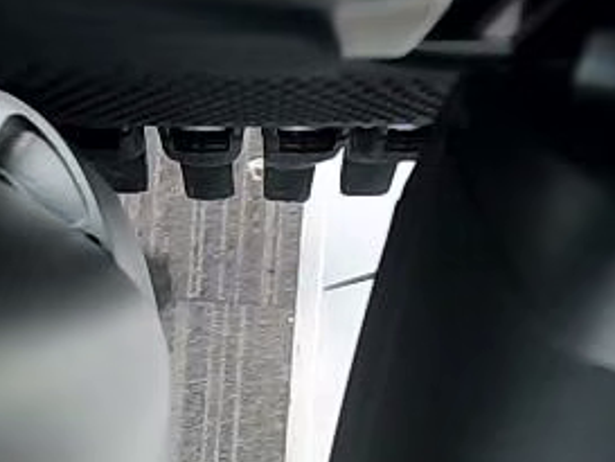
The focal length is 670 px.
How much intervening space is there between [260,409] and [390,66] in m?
0.546

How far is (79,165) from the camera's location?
0.111 metres

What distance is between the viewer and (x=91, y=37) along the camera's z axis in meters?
0.063

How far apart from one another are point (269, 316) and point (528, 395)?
0.551 m

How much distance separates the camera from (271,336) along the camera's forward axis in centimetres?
59.1

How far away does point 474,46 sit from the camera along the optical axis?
6.1 cm

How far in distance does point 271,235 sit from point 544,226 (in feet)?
1.849

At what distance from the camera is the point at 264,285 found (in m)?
0.601

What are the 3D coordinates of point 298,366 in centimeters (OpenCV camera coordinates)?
(-0.8, 11.9, 58.3)

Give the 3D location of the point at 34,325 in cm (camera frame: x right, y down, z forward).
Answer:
(-3.4, 1.2, 7.9)

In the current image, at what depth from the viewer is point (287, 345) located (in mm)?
592

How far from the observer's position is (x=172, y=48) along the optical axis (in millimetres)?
64

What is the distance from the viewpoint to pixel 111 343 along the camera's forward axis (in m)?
0.090

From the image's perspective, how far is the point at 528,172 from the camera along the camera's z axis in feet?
0.159

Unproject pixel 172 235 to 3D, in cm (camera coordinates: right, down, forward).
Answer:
(-12.0, 0.4, 59.0)
